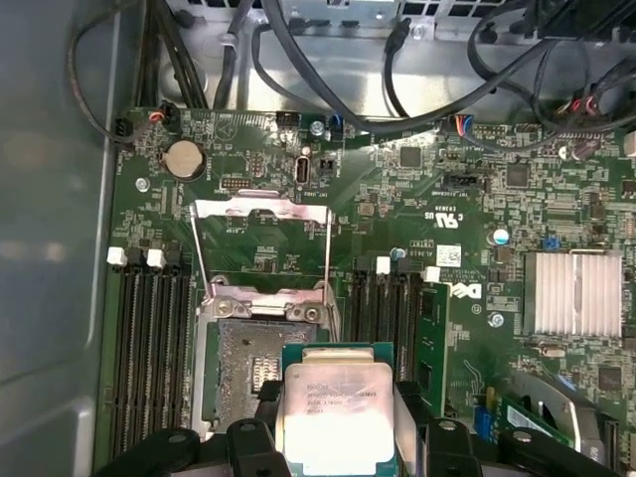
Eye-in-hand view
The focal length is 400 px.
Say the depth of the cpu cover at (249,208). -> 211 millimeters
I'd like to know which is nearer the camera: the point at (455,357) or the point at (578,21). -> the point at (578,21)
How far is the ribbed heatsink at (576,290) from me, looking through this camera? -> 201 millimeters
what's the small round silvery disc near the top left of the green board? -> it's a coin cell battery.
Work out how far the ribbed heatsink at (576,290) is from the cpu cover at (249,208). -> 175 millimeters
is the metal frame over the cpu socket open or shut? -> it's open, swung up away from the socket.
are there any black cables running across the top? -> yes, several of them.
